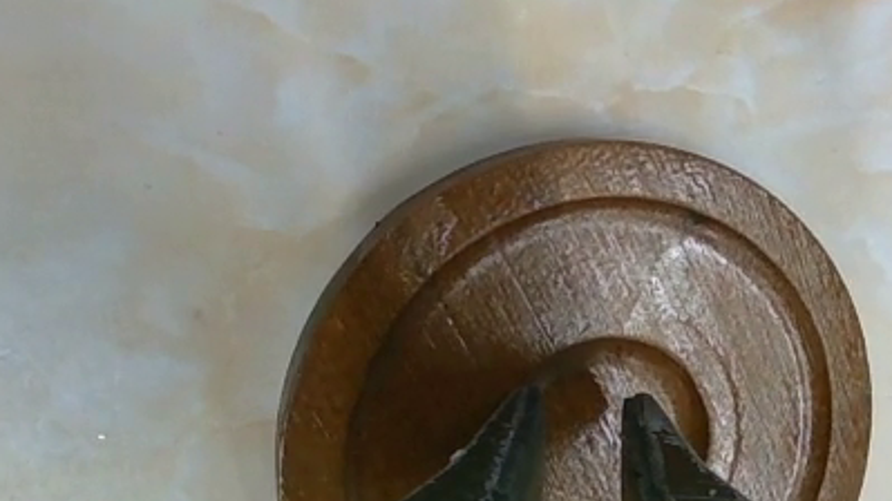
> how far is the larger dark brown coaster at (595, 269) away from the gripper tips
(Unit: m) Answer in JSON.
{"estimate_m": 0.025}
